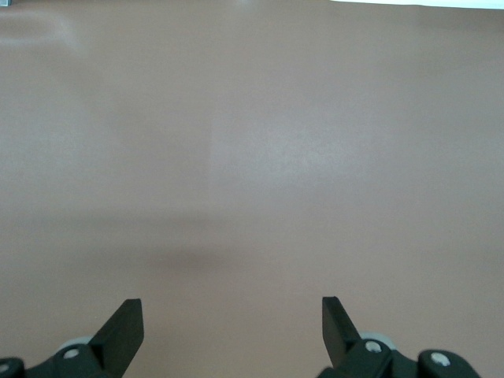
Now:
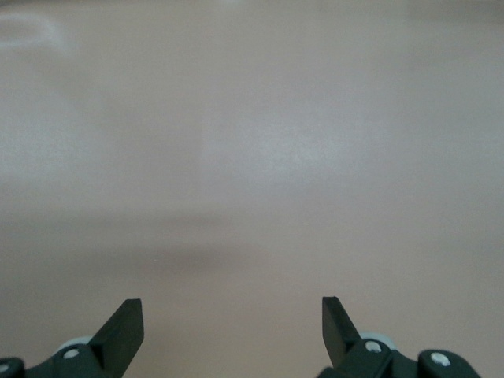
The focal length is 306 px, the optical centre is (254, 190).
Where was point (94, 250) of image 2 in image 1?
[100, 248]
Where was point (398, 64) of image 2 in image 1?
[408, 71]
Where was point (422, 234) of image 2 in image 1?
[427, 240]
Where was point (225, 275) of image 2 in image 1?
[230, 276]
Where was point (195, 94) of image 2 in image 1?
[205, 95]
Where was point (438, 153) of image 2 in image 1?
[445, 160]
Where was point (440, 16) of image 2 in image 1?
[450, 24]
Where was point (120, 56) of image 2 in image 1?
[132, 55]
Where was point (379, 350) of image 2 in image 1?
on the gripper
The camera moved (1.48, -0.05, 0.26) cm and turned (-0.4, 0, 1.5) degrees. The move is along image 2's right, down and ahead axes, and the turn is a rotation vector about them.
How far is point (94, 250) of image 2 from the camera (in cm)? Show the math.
Match in image 1: (100, 248)
Lens distortion: small
With the camera's turn undone = (100, 248) rotated by (0.4, 0, -1.5) degrees = (102, 250)
Shift in x = 102 − 94 = 8 px, too small to triangulate
Depth ≈ 63.9 cm
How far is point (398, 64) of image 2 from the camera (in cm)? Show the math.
Match in image 1: (408, 71)
Lens distortion: small
With the camera's turn undone = (408, 71) rotated by (0.4, 0, -1.5) degrees = (405, 65)
Shift in x = 405 − 398 = 7 px, too small to triangulate
Depth ≈ 64.1 cm
